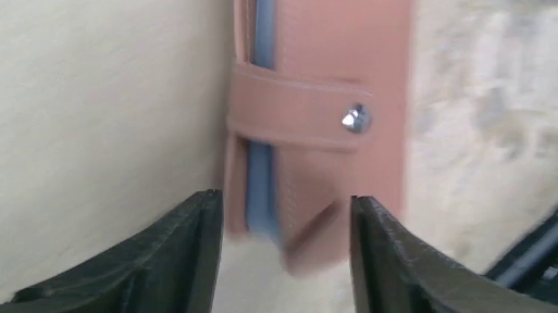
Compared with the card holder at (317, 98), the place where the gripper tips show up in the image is lower.
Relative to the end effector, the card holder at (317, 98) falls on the right.
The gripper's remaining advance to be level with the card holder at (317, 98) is 20 millimetres.
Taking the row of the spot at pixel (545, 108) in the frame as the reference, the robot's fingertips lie below it.
